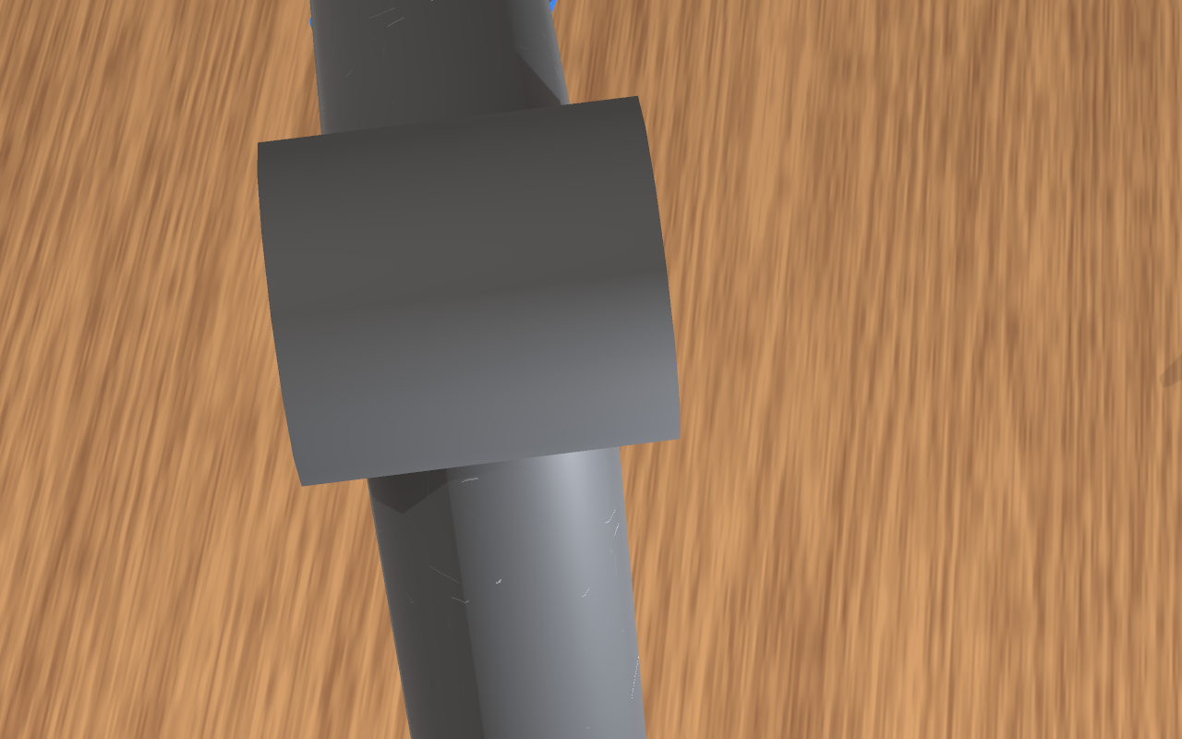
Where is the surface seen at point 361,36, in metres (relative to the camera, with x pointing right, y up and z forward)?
(-0.073, 0.105, 1.053)

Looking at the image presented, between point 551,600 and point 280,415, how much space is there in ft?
4.442

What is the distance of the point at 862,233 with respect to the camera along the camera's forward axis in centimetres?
244.5

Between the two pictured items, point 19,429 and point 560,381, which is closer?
point 560,381

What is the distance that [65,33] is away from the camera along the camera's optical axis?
8.559ft

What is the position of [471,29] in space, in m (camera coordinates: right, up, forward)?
(-0.037, 0.106, 1.040)

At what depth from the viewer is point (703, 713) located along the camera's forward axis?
7.238 feet

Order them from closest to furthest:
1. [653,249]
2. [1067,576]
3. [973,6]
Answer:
[653,249] < [1067,576] < [973,6]

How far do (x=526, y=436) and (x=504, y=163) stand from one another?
0.080 metres

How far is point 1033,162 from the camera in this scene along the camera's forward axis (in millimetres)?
2477

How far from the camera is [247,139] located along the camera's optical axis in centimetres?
253.2

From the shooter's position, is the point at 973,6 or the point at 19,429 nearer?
the point at 19,429

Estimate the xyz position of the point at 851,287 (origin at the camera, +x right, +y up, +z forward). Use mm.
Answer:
(189, 59, 2415)

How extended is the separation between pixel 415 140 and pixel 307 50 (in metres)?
1.636

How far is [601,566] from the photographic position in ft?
3.427

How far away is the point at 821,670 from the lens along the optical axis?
2.221 meters

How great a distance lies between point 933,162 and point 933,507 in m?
0.313

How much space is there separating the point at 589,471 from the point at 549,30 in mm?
161

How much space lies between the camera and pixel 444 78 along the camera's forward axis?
1.015 m

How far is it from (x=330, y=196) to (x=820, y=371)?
1.440 metres

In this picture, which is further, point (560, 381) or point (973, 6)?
point (973, 6)

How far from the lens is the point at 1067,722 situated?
218.7cm

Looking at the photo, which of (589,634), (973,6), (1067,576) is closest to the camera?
(589,634)
